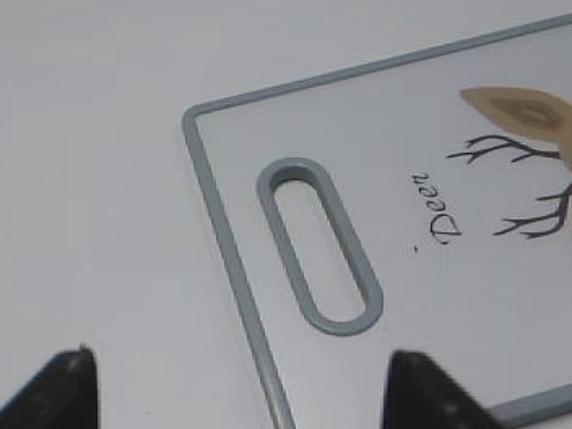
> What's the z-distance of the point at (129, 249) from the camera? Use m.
~0.414 meters
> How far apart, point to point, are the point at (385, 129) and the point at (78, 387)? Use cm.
~37.0 centimeters
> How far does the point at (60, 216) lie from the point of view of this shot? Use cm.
~42.9 centimeters
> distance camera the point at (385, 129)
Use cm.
~45.8 centimeters
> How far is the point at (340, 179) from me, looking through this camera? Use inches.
~17.2 inches
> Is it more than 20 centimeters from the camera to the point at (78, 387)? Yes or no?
no
